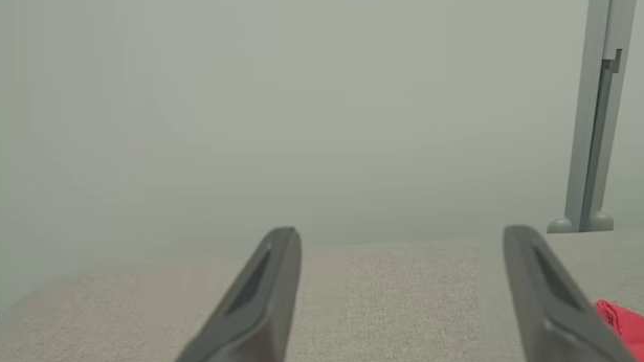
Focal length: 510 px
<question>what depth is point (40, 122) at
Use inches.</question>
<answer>32.1 inches</answer>
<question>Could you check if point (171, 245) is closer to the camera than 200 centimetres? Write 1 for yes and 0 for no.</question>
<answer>1</answer>
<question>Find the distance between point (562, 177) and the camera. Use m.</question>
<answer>0.761 metres</answer>
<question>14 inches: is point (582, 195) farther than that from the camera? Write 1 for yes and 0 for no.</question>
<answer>1</answer>
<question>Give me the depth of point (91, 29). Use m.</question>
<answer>0.758 metres</answer>
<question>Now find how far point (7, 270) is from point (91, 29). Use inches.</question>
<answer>17.4 inches</answer>
